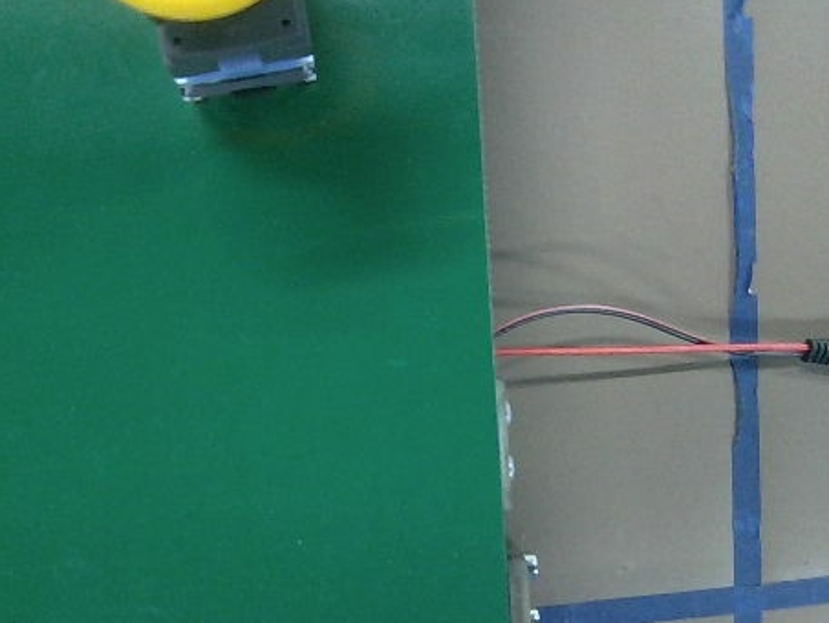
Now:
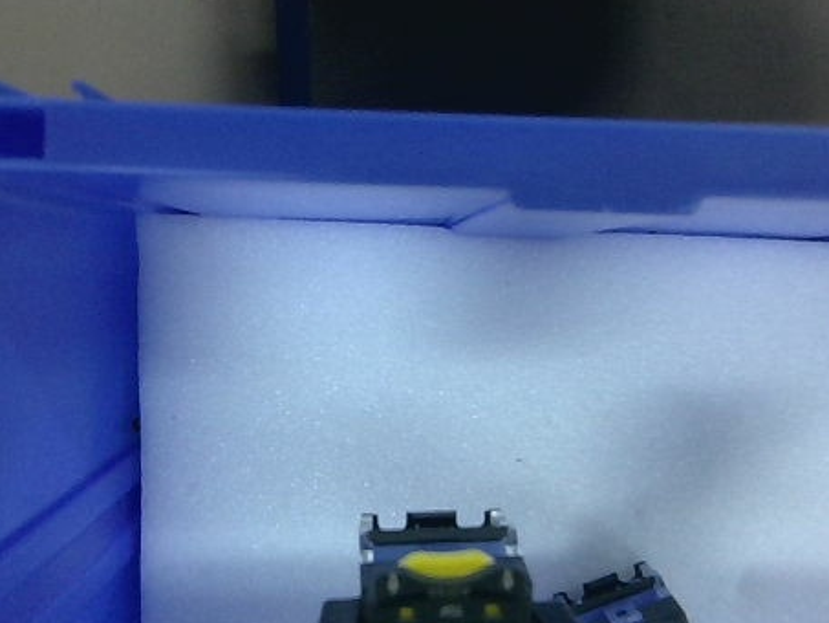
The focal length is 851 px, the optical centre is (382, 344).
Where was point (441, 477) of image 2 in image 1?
out of view
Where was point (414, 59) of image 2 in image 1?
out of view
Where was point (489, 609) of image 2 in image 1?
moved
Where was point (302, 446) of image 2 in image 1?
out of view
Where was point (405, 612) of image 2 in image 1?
moved
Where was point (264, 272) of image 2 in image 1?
out of view
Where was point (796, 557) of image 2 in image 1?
out of view
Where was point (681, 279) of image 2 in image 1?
out of view
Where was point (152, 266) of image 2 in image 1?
out of view
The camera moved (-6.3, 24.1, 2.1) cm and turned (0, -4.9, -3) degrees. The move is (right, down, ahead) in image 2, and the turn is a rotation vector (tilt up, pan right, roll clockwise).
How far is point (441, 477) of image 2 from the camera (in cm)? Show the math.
Same point in image 1: out of view, so can't triangulate
Estimated depth ≈ 25.4 cm
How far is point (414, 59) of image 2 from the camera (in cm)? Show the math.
Same point in image 1: out of view, so can't triangulate
Estimated depth ≈ 27.0 cm
